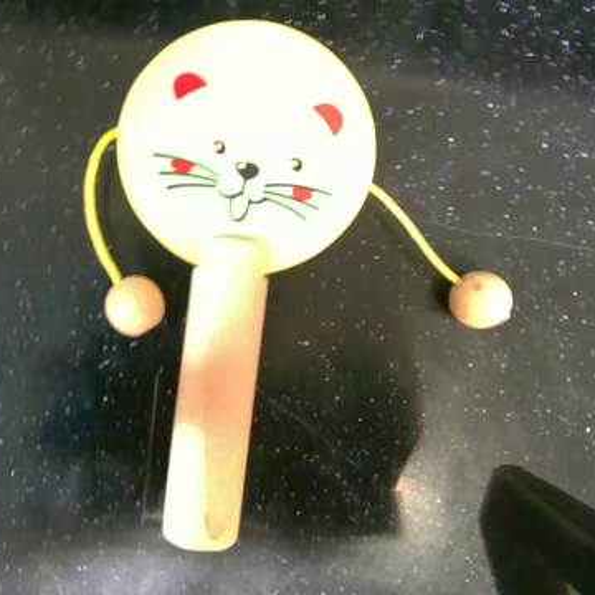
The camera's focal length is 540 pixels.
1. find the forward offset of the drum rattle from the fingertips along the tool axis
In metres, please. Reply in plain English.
0.027m along the approach axis.
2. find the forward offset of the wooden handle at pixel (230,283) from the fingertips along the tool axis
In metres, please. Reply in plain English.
0.013m along the approach axis.
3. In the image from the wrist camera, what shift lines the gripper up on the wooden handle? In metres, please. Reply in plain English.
I'd say 0.002m to the left and 0.031m up.
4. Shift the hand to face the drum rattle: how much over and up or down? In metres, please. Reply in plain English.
0.001m to the right and 0.055m up should do it.
